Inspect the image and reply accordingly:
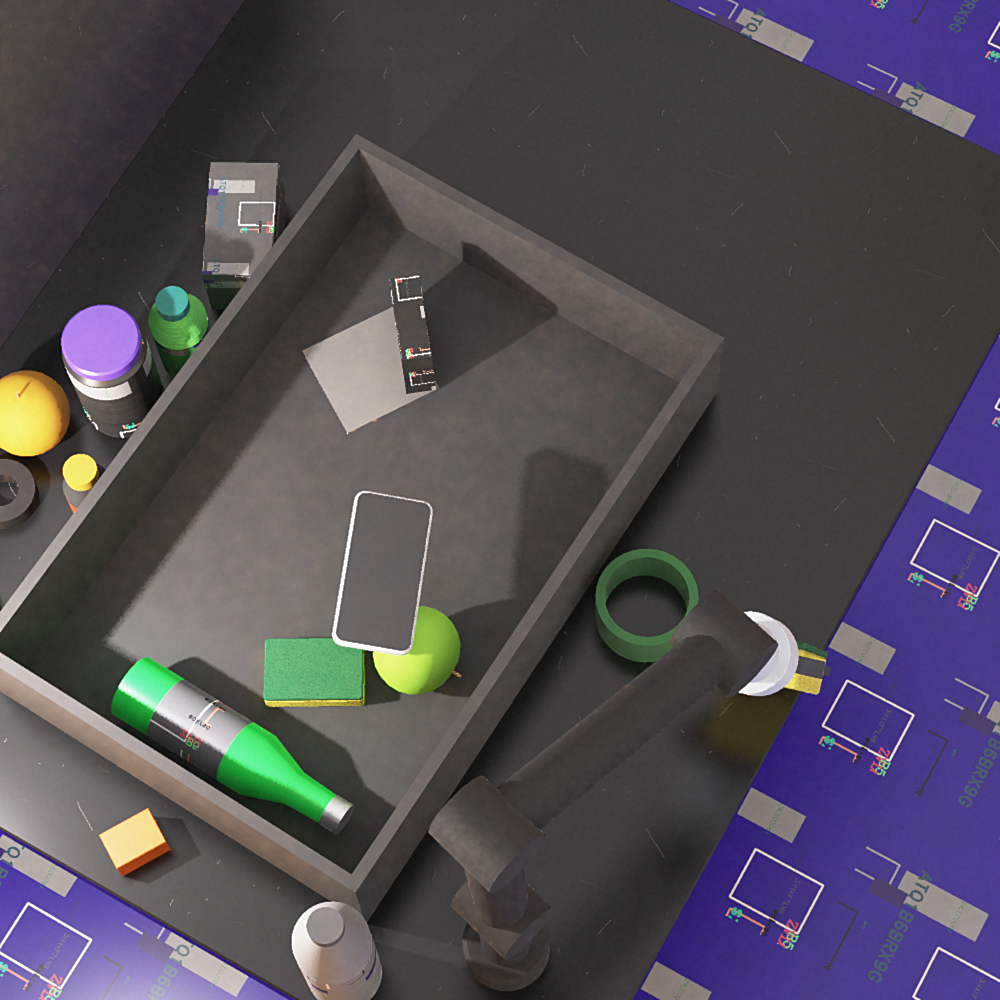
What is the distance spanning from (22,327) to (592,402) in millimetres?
555

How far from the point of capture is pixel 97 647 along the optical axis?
2315 millimetres

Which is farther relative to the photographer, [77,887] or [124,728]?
[77,887]

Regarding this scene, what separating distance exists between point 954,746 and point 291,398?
42.29 inches

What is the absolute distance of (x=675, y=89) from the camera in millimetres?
2521

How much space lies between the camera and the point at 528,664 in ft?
7.430

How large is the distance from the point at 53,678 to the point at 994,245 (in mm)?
984

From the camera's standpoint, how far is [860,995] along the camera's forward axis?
2957 millimetres

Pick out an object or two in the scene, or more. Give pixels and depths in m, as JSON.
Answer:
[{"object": "phone", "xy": [383, 573], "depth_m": 2.237}, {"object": "bottle", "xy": [177, 326], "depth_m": 2.327}]

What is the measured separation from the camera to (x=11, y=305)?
8.690ft

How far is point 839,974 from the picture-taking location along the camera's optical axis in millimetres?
2967

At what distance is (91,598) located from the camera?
2.333 metres

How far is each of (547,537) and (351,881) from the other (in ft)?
1.325

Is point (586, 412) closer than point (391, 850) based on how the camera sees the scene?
No

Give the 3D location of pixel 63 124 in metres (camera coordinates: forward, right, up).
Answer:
(2.557, -0.441, 0.379)

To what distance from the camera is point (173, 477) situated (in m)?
2.376

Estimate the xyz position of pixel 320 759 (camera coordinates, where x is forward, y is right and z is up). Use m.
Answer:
(2.271, -0.161, -0.233)

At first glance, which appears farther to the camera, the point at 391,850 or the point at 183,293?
the point at 183,293
